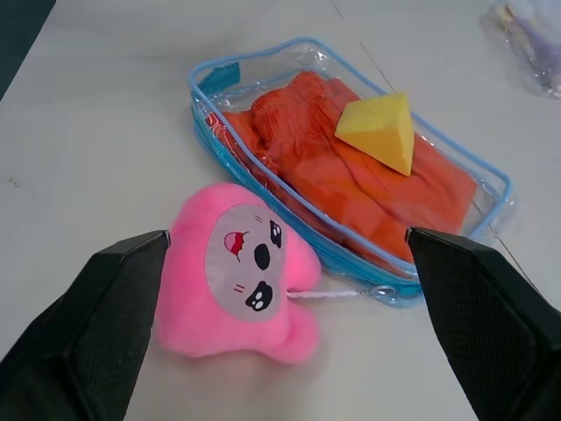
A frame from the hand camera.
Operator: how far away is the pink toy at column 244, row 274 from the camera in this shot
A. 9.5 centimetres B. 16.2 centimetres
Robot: B
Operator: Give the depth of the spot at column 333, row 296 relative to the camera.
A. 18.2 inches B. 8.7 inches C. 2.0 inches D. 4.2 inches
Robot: B
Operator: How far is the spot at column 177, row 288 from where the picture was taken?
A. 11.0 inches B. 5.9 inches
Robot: B
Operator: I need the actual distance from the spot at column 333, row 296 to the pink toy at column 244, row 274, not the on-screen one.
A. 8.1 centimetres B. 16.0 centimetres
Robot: A
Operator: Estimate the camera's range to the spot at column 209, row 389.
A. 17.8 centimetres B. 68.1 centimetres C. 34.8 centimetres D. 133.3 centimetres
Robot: A
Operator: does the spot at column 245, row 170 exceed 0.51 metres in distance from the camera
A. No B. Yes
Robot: A
